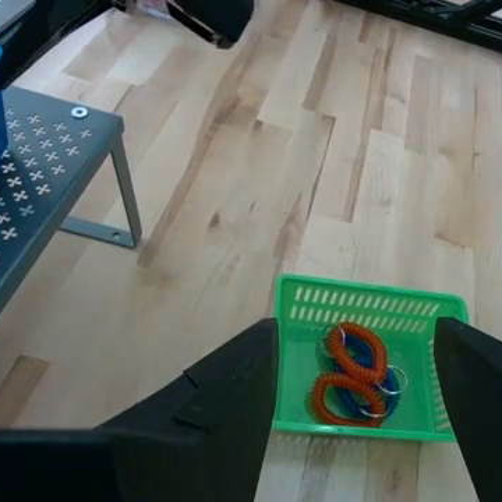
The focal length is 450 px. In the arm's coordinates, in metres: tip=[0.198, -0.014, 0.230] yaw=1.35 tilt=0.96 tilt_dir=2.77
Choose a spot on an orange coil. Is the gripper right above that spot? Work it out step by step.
Orange coil: pixel (332, 378)
Where the gripper would land: (261, 480)
Gap right in the picture ≈ 0.046 m
Gap up in the picture ≈ 0.069 m
Picture right, in the arm's axes = (cos(yaw), sin(yaw)) = (cos(1.35), sin(1.35)) = (0.219, 0.976)
Picture up, in the arm's axes = (-sin(yaw), cos(yaw)) = (-0.976, 0.219)
Move = gap right × picture right + gap up × picture up = 0.046 × (0.219, 0.976) + 0.069 × (-0.976, 0.219) = (-0.057, 0.060) m
Goal = tip + move = (0.198, -0.014) + (-0.057, 0.060) = (0.141, 0.046) m
Length of the move = √((-0.057)² + 0.060²) = 0.083 m
Lined up (within 0.02 m)? 0.083 ≥ 0.02, so no
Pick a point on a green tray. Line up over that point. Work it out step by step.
Green tray: pixel (317, 301)
Where the gripper would land: (261, 480)
Gap right in the picture ≈ 0.032 m
Gap up in the picture ≈ 0.126 m
Picture right, in the arm's axes = (cos(yaw), sin(yaw)) = (cos(1.35), sin(1.35)) = (0.219, 0.976)
Picture up, in the arm's axes = (-sin(yaw), cos(yaw)) = (-0.976, 0.219)
Move = gap right × picture right + gap up × picture up = 0.032 × (0.219, 0.976) + 0.126 × (-0.976, 0.219) = (-0.116, 0.059) m
Goal = tip + move = (0.198, -0.014) + (-0.116, 0.059) = (0.082, 0.045) m
Length of the move = √((-0.116)² + 0.059²) = 0.130 m
Already lined up (within 0.02 m)? 0.130 ≥ 0.02, so no
